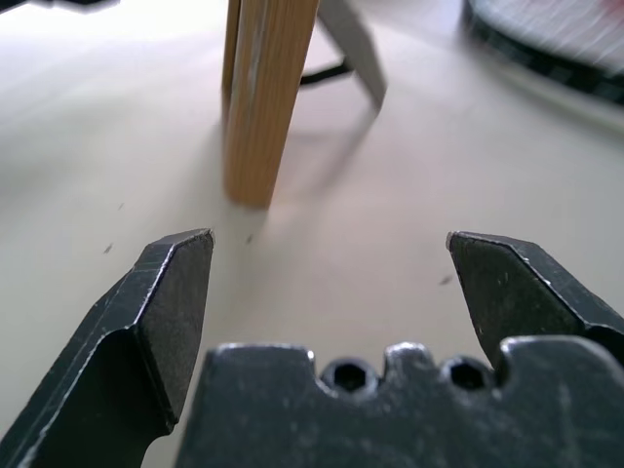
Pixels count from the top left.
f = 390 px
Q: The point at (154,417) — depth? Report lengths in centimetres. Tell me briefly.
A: Somewhere near 6.6 centimeters.
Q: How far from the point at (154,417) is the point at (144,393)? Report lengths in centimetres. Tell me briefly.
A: Approximately 0.6 centimeters.
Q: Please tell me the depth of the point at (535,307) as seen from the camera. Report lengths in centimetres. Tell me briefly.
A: Maybe 6.9 centimeters.
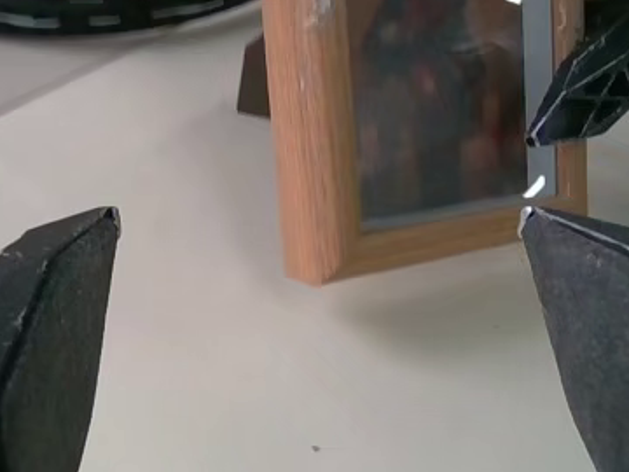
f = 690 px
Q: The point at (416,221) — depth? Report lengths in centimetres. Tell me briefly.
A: Somewhere near 21.8 centimeters.
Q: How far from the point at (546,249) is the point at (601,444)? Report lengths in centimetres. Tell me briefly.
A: Approximately 2.8 centimeters.
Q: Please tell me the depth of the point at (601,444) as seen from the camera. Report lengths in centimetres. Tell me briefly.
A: Maybe 8.5 centimeters.
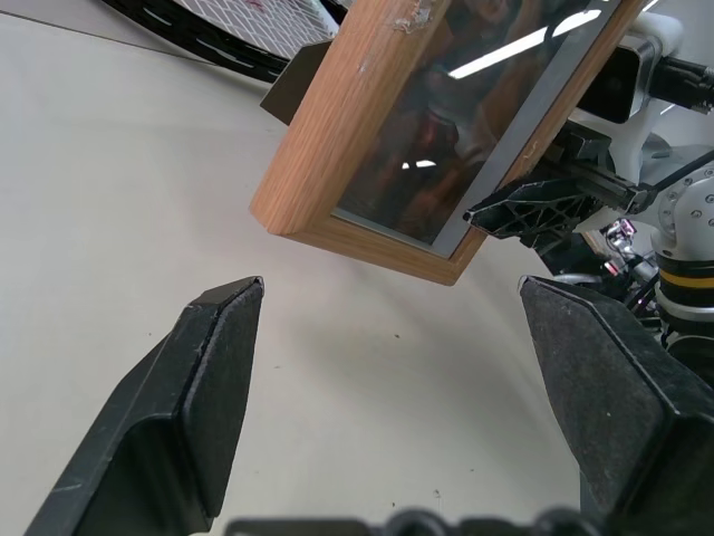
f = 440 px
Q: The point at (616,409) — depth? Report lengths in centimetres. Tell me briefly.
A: Somewhere near 6.8 centimeters.
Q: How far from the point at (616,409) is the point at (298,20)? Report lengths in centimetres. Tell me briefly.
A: Approximately 42.2 centimeters.
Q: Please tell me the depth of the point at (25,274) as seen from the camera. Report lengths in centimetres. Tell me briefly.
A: Maybe 14.3 centimeters.
